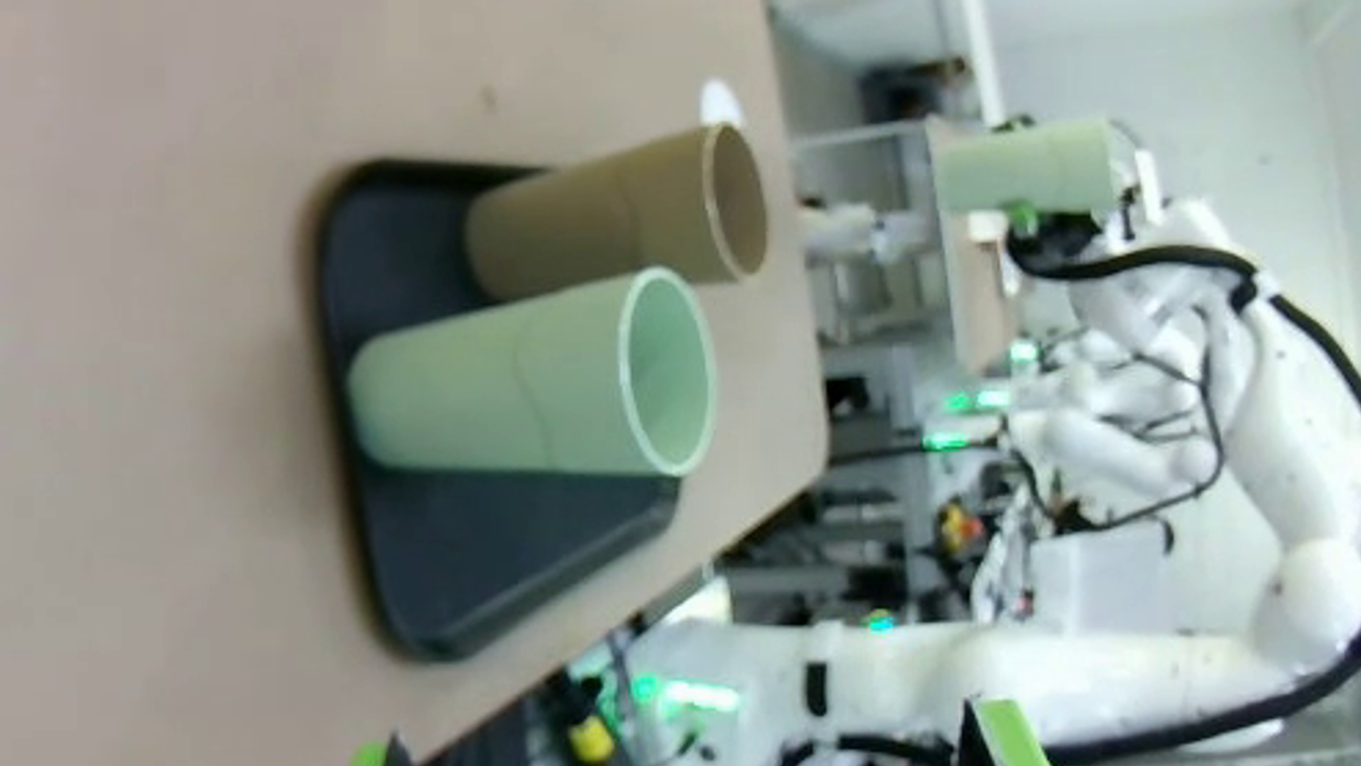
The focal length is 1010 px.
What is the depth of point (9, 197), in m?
0.324
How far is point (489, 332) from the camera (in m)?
0.432
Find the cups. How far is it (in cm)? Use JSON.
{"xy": [527, 389], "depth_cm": 40.7}
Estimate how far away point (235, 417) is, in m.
0.415
